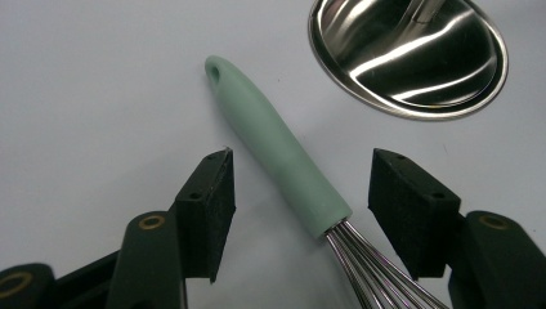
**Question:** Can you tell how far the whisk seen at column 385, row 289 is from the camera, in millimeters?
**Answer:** Roughly 99 millimeters.

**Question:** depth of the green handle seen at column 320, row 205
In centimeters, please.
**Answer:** About 12.8 centimeters.

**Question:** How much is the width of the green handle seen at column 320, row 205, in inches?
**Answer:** 0.9 inches

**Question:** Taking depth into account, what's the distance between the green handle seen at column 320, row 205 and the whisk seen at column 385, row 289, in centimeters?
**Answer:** The distance is about 4.3 centimeters.

